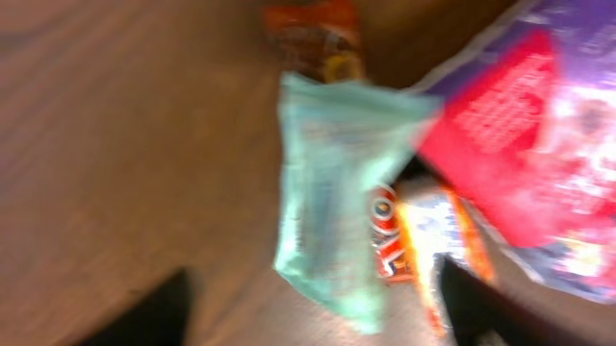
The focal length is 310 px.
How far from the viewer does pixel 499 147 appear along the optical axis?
0.435 ft

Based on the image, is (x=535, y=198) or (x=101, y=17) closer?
(x=535, y=198)

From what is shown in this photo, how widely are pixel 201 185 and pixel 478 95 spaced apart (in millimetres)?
172

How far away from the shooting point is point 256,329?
22.6 cm

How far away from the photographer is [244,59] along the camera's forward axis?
0.197 metres

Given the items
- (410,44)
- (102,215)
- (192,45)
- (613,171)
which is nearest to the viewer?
(613,171)

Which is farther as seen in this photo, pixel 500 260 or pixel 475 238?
pixel 500 260

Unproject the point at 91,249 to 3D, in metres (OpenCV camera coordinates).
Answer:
(-0.162, 0.059, 0.235)

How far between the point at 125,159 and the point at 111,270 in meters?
0.088

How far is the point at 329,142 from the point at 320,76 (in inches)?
2.38

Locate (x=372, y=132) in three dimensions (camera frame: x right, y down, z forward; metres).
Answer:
(0.029, -0.017, 0.135)

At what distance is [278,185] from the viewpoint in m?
0.207

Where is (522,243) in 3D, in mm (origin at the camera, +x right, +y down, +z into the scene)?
(99, 33, 141)

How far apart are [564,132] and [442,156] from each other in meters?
0.047

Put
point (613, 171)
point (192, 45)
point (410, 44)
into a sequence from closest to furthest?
point (613, 171), point (410, 44), point (192, 45)

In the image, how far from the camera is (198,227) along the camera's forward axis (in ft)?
0.721

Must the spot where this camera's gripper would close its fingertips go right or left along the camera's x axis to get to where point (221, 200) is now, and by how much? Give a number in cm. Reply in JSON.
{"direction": "left", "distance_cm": 5.7}

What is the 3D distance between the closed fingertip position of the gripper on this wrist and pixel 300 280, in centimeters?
7.5

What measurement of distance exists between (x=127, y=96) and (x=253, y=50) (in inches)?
3.69

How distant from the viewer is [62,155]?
0.741 ft

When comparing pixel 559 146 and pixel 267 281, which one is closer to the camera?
pixel 559 146

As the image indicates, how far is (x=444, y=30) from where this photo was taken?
0.579 ft

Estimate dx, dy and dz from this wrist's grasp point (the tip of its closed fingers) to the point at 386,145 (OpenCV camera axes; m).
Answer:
(0.035, -0.046, 0.040)

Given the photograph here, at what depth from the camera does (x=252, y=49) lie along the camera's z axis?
0.196 meters

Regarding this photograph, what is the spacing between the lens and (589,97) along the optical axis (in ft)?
0.396

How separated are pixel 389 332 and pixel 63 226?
25.2 cm

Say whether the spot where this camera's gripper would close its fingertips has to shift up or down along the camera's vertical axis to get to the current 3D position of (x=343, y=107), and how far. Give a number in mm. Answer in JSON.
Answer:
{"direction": "up", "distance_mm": 64}
